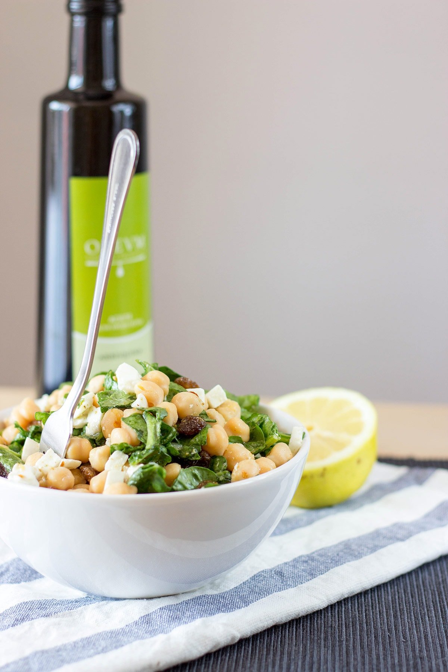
Q: Tell me the distance from the camera to the metal fork. (Unit: cm) No need to be exact. Answer in a sentence.
A: The metal fork sits about 54 centimeters away.
Q: Tell me the distance from the camera to the halved lemon. (Unit: cm) No need to be exact. Answer in a sentence.
A: The halved lemon sits about 64 centimeters away.
Q: Tell me the distance from the camera to the bottle neck. (Unit: cm) No need to be exact. Answer in a sentence.
A: The bottle neck sits about 69 centimeters away.
Q: Tell me the distance from the camera to the green bottle label. (Unit: cm) No need to be exact. Answer in a sentence.
A: The green bottle label sits about 72 centimeters away.
Q: Tell me the distance from the camera to the spot at pixel [142, 451]. (Unit: cm) No need to be exact. Answer in a sentence.
A: The spot at pixel [142, 451] sits about 50 centimeters away.
Q: Tell me the distance from the camera to the spot at pixel [283, 577]. (Unit: cm) No need to be exact. Answer in a sentence.
A: The spot at pixel [283, 577] sits about 54 centimeters away.
Q: Distance between the green bottle label seen at [122, 277] and the spot at pixel [283, 577] please
(Unit: cm) No need to be exact. Tell me briefly.
A: About 25 centimeters, straight-line.
Q: How far is the halved lemon seen at [332, 442] from the bottle neck seen at [94, 53] (cm)? No need to be exact. Tell me briefly.
A: About 28 centimeters, straight-line.
